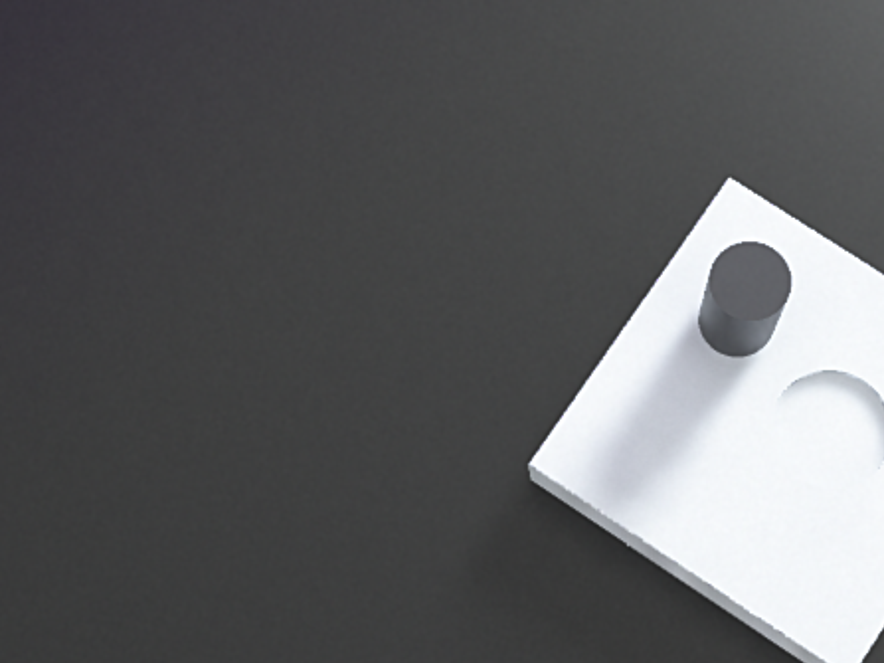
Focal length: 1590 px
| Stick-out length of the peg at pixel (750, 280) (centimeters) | 4.4 centimetres |
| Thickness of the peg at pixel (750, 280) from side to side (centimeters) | 2.7 centimetres |
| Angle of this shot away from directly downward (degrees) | 17° |
